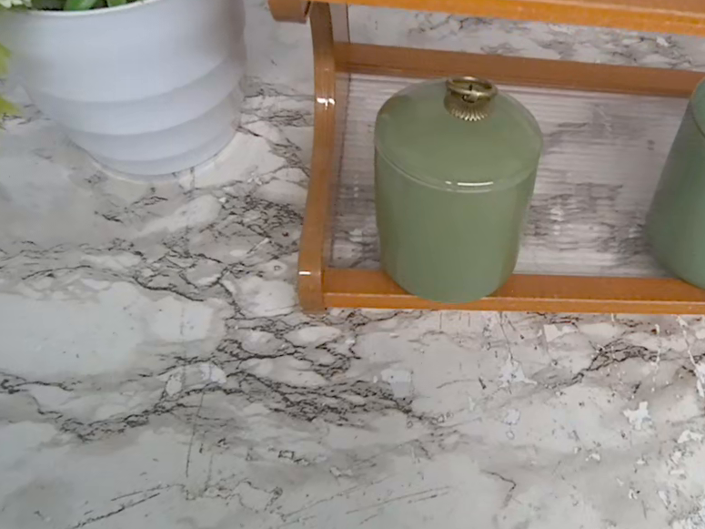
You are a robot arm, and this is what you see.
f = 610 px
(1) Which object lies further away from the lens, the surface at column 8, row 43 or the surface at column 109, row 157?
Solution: the surface at column 109, row 157
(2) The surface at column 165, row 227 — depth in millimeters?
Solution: 371 millimeters
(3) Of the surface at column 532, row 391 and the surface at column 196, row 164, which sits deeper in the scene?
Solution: the surface at column 196, row 164
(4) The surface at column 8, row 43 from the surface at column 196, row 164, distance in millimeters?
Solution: 109 millimeters
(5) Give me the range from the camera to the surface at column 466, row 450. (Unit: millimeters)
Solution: 291 millimeters
